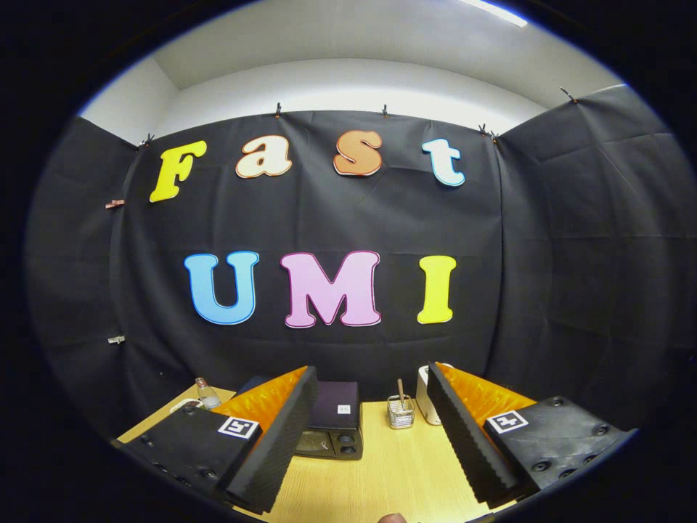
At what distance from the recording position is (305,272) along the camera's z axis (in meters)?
0.83

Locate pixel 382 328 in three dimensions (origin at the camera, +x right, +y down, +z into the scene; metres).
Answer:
(0.124, 0.291, 0.844)

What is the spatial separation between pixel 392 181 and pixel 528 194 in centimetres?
63.9

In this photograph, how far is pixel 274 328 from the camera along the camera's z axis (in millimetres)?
824

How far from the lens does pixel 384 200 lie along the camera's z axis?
2.808 feet

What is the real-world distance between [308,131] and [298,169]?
22.3 cm

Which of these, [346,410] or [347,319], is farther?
[347,319]

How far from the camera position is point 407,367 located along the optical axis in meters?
0.84

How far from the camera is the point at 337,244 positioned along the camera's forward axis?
840 mm

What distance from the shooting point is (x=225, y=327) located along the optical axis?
0.81 meters

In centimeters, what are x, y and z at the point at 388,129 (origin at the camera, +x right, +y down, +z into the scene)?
(16.0, -66.9, 86.5)

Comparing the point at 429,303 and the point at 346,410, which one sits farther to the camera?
the point at 429,303

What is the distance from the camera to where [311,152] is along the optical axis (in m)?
0.84

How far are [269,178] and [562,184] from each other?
1204 millimetres

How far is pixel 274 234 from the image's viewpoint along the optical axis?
827mm

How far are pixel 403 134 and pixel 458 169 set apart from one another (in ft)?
1.00
